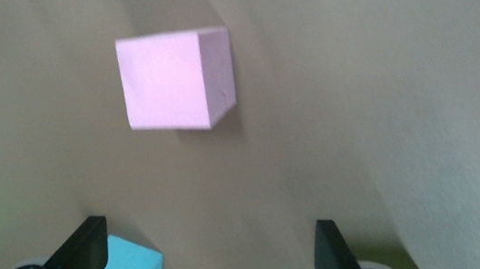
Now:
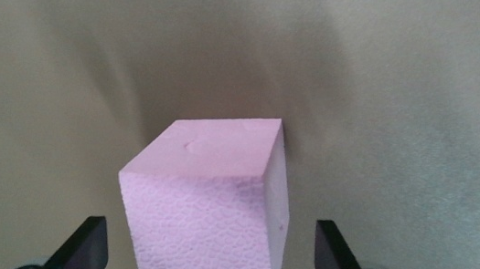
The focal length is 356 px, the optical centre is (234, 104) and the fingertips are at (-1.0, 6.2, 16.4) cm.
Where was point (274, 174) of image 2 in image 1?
[215, 50]
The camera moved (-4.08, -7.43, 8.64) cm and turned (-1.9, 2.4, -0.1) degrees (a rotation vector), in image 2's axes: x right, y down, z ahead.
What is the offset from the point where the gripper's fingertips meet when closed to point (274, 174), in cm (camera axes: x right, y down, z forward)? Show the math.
Match in image 1: (215, 50)
Lens distortion: small
Without the rotation = (215, 50) rotated by (1.9, -2.4, 0.1) degrees = (200, 38)
Shift in y = 38 - 174 = -136 px
Pixels from centre = 38 - 104 = -66 px
Depth = (focal length · move down - pixels from centre · move ahead) / shift = (356 · (-7.43) - (-66) · 8.64) / (-136) = (-2645.08 - (-570.24)) / (-136) = -2074.84 / (-136) = 15.3 cm
Right of the camera = (x - centre x) · depth / focal length = (274 - 234) · 15.3 / 356 = 1.7 cm
Down from the camera = (y - centre y) · depth / focal length = (174 - 104) · 15.3 / 356 = 3.0 cm
Offset = (right, down, depth) - fingertips = (1.7, 3.0, 15.3) - (-1.0, 6.2, 16.4) = (2.7, -3.2, -1.1) cm
Would the fingertips close on that exact spot? no
